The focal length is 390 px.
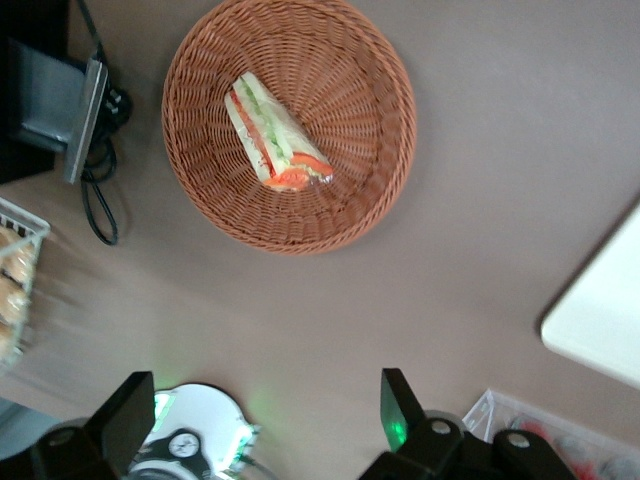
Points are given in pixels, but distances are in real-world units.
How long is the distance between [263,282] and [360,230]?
19.6 centimetres

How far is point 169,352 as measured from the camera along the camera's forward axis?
677 millimetres

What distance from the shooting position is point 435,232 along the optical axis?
0.52 metres

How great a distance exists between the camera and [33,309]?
26.89 inches

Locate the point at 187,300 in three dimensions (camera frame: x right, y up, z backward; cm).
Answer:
(-21.9, -9.0, -62.6)

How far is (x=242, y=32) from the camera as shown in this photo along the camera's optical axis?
433mm

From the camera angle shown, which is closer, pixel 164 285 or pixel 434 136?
pixel 434 136

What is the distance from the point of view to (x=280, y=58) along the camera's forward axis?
44.7 centimetres

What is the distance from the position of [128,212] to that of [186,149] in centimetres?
17.0

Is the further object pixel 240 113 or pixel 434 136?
pixel 434 136

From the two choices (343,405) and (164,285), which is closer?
(164,285)

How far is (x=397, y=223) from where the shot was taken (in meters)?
0.52

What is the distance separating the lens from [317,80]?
0.45m

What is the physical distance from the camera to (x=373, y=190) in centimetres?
47.6

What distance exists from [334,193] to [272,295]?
0.640ft

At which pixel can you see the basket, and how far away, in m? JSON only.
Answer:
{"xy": [330, 215], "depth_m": 0.507}

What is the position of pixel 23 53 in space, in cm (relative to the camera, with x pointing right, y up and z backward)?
(-32.7, 20.9, -42.3)

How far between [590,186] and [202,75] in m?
0.48
